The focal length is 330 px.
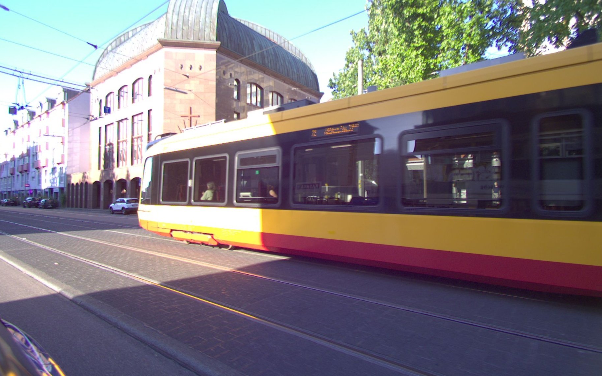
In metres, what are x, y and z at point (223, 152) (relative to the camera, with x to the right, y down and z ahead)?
(-1.93, -0.86, 8.22)

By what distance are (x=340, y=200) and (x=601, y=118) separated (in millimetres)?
3687

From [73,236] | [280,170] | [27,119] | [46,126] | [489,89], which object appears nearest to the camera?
[489,89]

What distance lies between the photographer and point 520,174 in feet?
21.4

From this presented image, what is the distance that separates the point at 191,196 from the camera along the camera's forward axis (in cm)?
1015

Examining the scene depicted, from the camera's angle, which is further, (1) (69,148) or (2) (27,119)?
(2) (27,119)

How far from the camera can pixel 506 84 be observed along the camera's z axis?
450 cm

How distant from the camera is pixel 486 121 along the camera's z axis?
4652 millimetres

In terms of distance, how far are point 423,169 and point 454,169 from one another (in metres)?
0.44

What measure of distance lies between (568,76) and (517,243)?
2110 mm

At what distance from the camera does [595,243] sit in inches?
153

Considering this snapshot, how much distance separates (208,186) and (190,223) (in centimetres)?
127

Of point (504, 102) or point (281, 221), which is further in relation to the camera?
point (281, 221)

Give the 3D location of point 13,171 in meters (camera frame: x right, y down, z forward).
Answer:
(-62.92, -3.42, 71.08)

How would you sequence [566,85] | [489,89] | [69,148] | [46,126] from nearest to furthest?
[566,85] → [489,89] → [69,148] → [46,126]

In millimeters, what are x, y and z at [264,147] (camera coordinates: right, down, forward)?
(-828, -892, 7500)

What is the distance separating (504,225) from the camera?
4.42 m

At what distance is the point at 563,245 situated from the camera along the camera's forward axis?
4.06 meters

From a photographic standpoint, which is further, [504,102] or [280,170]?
[280,170]

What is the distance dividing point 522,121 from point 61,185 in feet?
203

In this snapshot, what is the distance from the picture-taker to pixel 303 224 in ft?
21.4

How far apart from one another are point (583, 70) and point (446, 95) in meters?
1.55

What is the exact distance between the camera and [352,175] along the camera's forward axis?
782 cm
